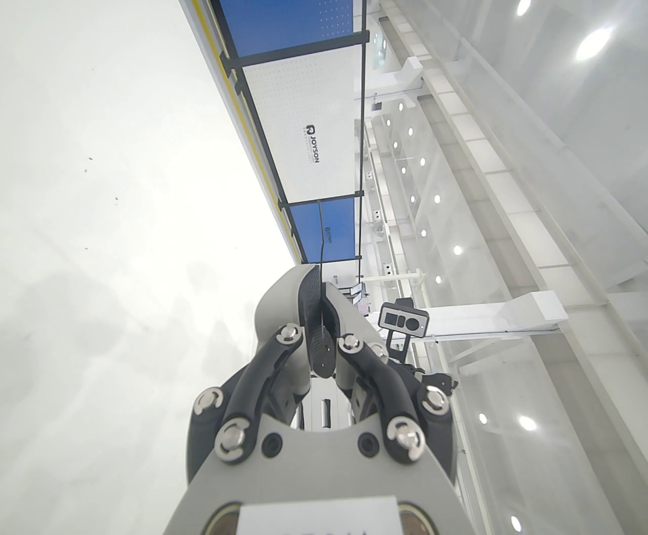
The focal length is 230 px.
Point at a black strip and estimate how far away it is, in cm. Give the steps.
Location: (358, 38)
Opposite edges: (224, 65), (369, 33)
Size in the image = sqrt((369 - 224)**2 + (65 - 33)**2) = 148 px
Physical size ~ 104.8 cm
Distance = focal length * physical size / size in the image = 230 * 104.8 / 148 = 162.9 cm
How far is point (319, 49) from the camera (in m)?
1.569
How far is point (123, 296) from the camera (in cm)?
18.4
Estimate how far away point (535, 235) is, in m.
3.474
